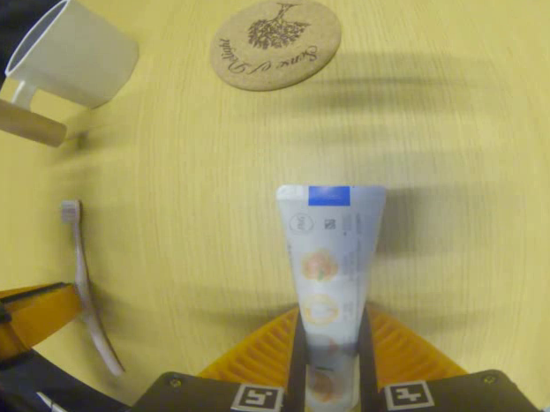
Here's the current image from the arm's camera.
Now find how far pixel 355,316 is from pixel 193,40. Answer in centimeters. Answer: 25.0 cm
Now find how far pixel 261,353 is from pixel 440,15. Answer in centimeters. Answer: 25.9 cm
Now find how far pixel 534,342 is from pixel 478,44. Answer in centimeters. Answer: 23.4 cm
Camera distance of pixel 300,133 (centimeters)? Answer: 16.9 cm
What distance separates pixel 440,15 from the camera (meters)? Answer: 0.142 m
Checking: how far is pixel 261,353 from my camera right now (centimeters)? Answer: 10.3 cm
